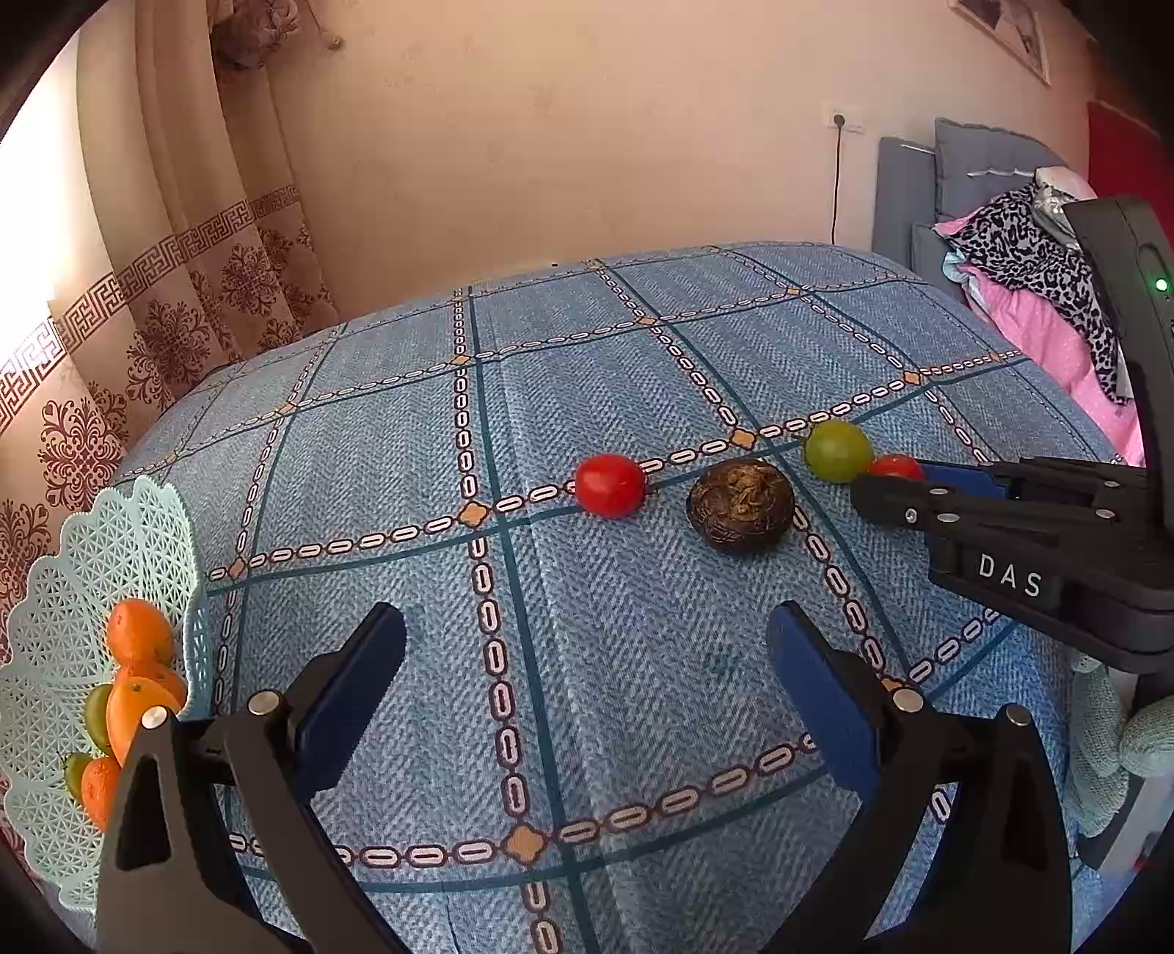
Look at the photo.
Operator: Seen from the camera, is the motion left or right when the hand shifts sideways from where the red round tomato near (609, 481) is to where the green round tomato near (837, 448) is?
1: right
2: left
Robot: 1
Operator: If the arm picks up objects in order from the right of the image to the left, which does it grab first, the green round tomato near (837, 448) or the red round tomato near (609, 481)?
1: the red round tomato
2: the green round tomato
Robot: 2
